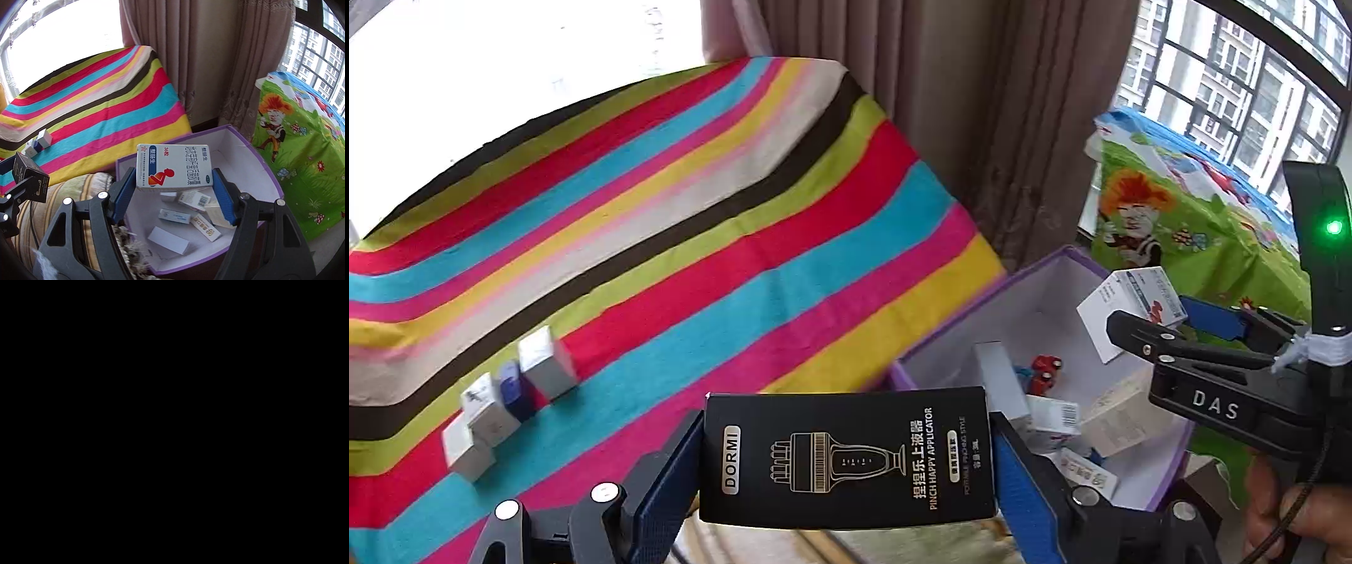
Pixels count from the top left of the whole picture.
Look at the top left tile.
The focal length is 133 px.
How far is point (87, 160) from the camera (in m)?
0.26
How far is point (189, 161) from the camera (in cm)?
11.3
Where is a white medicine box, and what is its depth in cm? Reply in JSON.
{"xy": [175, 167], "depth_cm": 10.9}
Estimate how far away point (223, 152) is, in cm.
38.7
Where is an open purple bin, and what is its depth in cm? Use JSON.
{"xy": [248, 151], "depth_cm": 29.3}
